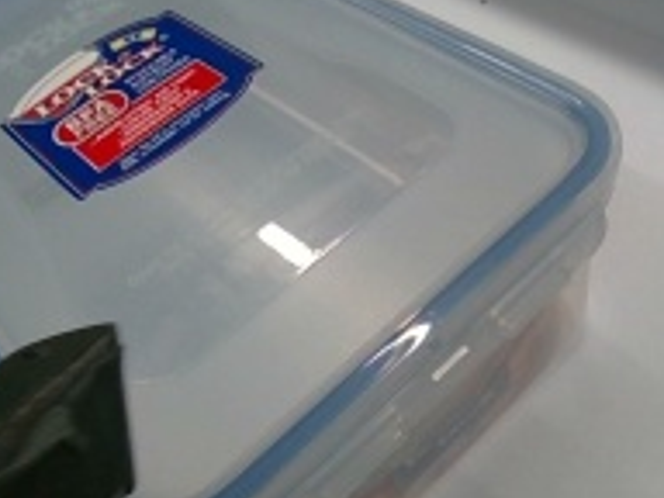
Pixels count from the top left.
What's nearer the camera in this picture, the spot at x=188, y=60 or the box at x=212, y=226? Answer in JSON. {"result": "box at x=212, y=226"}
Depth to the spot at x=555, y=233, please. (in inches) Answer in JSON. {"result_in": 5.6}
What's the distance to the spot at x=160, y=364 from the camera position (inches)? Answer in JSON. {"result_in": 5.8}
In this picture, how far from the camera is the spot at x=77, y=140 (inches)? Answer in JSON. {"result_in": 7.6}
Find the depth of the spot at x=319, y=29. (in inches) Answer in JSON. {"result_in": 7.7}
